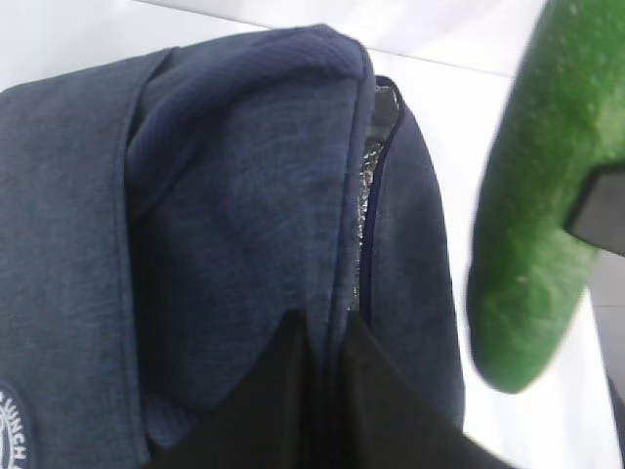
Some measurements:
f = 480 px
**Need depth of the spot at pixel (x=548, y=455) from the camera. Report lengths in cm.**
It's roughly 48 centimeters from the lens.

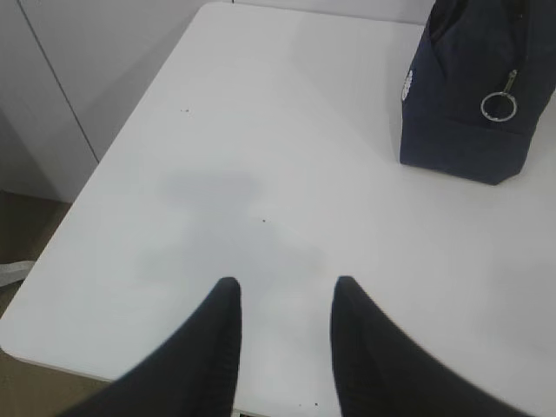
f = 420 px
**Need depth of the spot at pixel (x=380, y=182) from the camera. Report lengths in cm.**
It's roughly 39 centimeters from the lens.

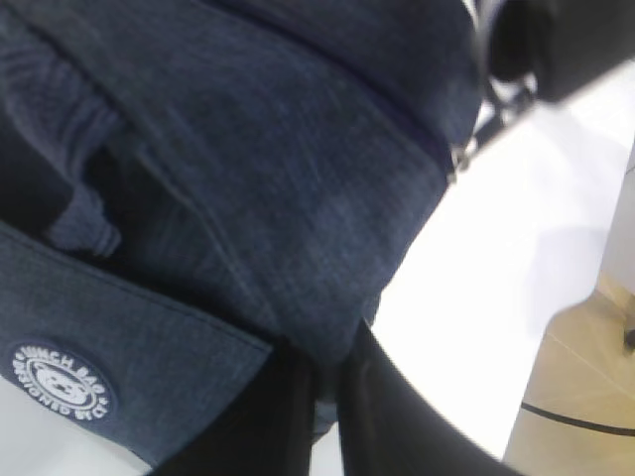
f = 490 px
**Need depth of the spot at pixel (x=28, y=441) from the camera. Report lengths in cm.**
It's roughly 17 centimeters from the lens.

